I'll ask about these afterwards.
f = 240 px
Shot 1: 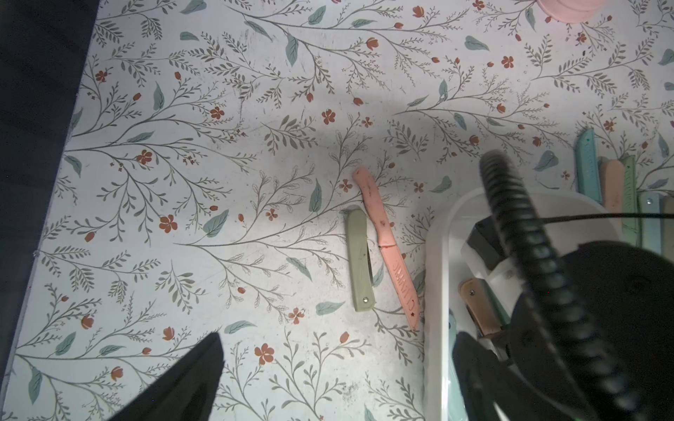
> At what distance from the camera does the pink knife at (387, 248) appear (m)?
The pink knife at (387, 248) sits about 0.255 m away.
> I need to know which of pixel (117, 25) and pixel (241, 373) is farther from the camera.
Pixel (117, 25) sits farther back.
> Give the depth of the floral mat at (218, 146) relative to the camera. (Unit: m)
Roughly 0.267 m from the viewpoint.
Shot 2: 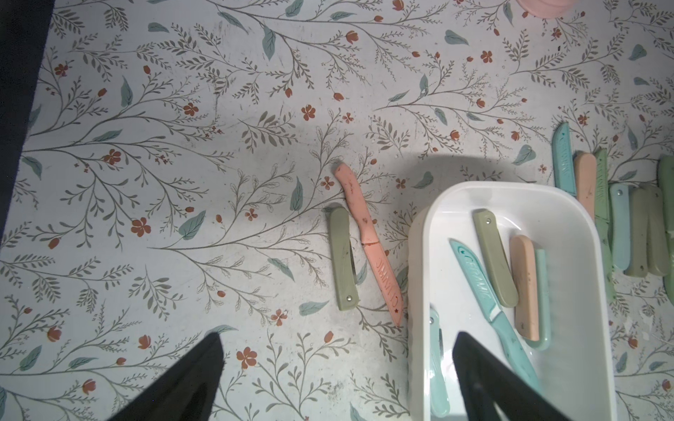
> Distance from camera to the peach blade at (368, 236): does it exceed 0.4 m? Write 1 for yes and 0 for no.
0
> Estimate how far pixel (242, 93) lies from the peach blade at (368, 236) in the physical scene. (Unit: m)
Approximately 0.206 m.
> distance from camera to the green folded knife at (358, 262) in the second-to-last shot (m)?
0.248 m, roughly.
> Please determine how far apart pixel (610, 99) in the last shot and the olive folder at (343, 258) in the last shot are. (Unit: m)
Close to 0.401 m.
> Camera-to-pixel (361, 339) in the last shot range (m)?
0.246 m, roughly.
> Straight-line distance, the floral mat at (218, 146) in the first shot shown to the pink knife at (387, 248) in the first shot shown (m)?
That's roughly 0.216 m.
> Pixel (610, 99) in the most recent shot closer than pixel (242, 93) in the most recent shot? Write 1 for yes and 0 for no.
0
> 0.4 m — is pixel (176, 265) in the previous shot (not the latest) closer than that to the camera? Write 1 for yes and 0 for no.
1
